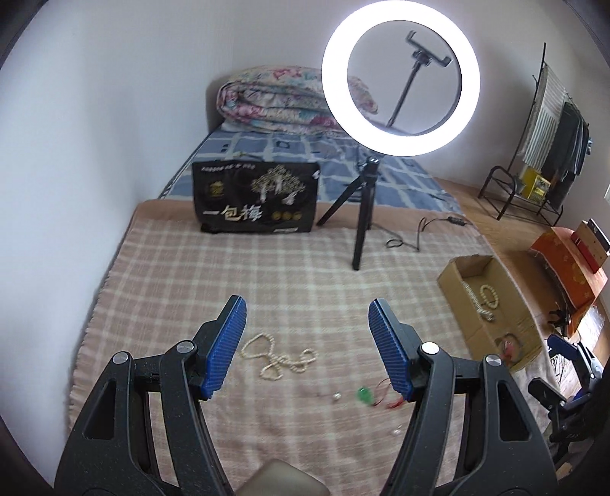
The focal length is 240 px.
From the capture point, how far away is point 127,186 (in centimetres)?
39.1

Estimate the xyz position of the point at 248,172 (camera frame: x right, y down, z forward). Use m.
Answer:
(-0.101, -0.120, 0.394)

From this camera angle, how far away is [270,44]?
1036mm

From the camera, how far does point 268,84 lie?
822 mm

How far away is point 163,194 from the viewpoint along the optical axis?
0.566 metres

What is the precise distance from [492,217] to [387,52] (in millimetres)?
1474

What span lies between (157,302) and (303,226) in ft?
1.010

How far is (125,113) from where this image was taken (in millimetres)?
319

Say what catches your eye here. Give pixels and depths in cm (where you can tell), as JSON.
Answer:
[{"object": "plaid blanket", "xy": [267, 275], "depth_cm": 39.1}, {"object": "small pearl necklace", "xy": [280, 357]}]

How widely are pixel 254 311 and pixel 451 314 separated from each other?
353 mm

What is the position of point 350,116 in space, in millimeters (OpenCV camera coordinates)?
(64, -176, 299)

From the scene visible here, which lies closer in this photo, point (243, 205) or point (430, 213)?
point (243, 205)

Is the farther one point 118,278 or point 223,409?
point 118,278

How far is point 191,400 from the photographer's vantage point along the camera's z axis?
5.0 cm

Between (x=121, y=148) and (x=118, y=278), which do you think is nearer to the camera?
(x=118, y=278)

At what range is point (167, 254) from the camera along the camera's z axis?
0.384 m

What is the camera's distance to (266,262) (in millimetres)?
412

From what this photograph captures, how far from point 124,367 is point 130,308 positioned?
0.324m
